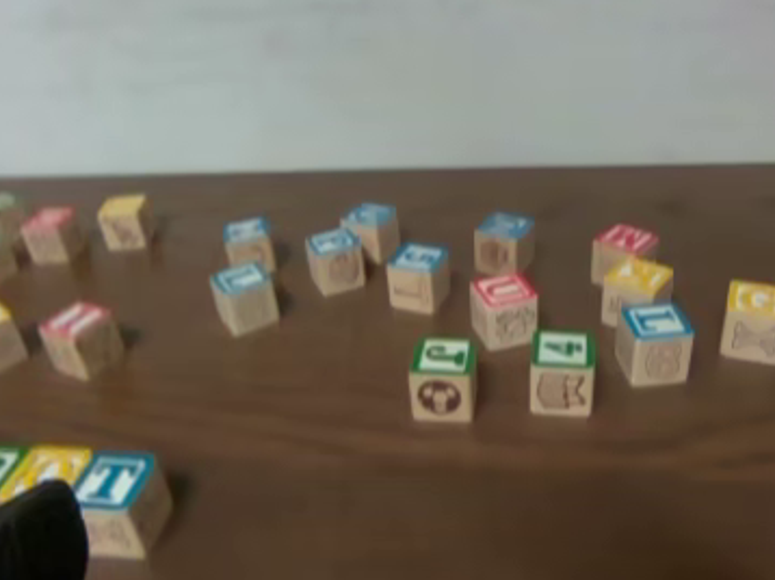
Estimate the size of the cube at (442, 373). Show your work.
Actual size ≈ 4.2 cm
Opposite edges: (442, 338), (442, 423)
Size in the image = 423 − 338 = 85 px
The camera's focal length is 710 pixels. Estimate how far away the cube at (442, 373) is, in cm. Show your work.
Distance = focal length × actual size ÷ size in the image = 710 × 4.2 ÷ 85 = 35.1 cm
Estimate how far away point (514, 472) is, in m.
0.319
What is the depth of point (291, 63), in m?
0.597
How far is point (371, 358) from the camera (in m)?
0.398
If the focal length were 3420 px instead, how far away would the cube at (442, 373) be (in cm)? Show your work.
Distance = focal length × actual size ÷ size in the image = 3420 × 4.2 ÷ 85 = 169.0 cm
